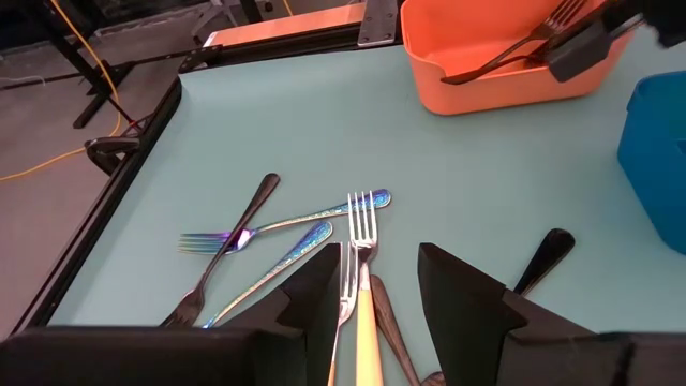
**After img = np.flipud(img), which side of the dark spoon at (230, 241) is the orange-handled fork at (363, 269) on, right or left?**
right

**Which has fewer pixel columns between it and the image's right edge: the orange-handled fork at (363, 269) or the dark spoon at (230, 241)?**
the orange-handled fork

